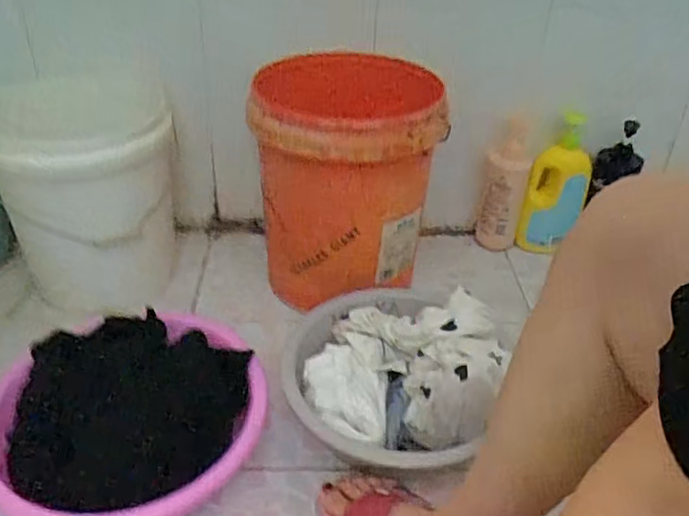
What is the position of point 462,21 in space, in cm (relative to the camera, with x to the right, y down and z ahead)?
(14.2, -28.6, 74.3)

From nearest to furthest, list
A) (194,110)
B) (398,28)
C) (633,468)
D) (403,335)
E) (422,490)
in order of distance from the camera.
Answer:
(633,468) < (398,28) < (422,490) < (403,335) < (194,110)

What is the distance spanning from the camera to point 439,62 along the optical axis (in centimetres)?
85.9

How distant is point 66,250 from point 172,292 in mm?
194

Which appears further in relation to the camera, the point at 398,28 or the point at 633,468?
the point at 398,28

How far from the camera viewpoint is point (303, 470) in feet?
2.629

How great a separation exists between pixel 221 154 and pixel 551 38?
1.920 ft

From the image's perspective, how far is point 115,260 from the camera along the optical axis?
3.178ft

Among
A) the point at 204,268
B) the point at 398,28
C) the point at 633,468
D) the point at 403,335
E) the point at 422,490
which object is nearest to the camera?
the point at 633,468

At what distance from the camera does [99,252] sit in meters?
0.945

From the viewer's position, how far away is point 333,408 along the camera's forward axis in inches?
29.99

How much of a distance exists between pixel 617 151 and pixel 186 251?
0.815 m

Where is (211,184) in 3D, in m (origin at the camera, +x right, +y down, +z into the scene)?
(-0.245, -0.136, 1.136)

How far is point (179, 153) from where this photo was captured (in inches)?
41.70

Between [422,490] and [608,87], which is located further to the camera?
[608,87]

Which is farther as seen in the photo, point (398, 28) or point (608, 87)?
point (608, 87)

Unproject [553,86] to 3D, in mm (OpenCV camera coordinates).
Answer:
(393, -324, 1160)

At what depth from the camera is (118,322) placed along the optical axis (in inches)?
31.60

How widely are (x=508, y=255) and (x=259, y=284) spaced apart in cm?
48.8

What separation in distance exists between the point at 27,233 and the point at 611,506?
0.851 m

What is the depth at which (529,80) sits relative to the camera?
1073 mm

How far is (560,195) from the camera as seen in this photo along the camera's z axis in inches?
45.95

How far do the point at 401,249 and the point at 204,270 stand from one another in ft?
1.184
